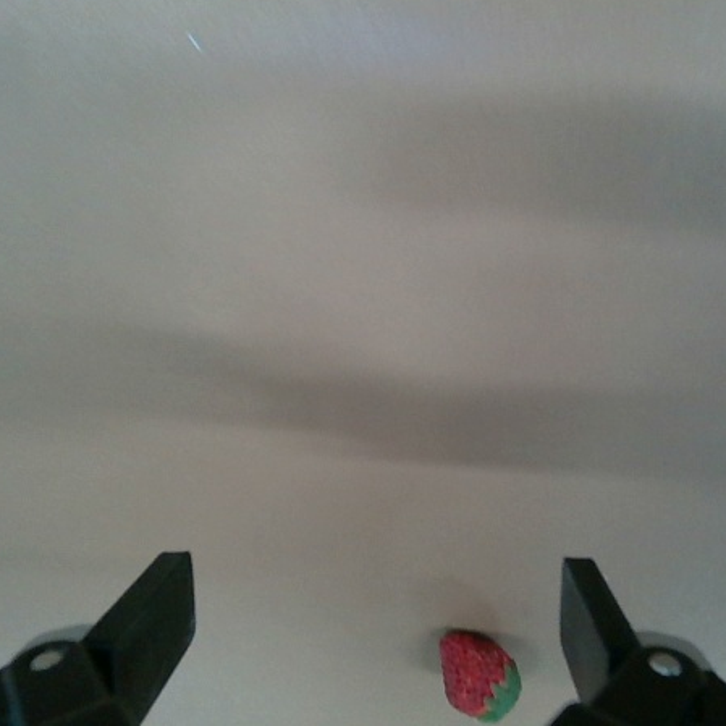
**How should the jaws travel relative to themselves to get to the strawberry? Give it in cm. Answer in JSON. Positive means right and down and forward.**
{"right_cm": 3.6, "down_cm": 9.5, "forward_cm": 9.6}

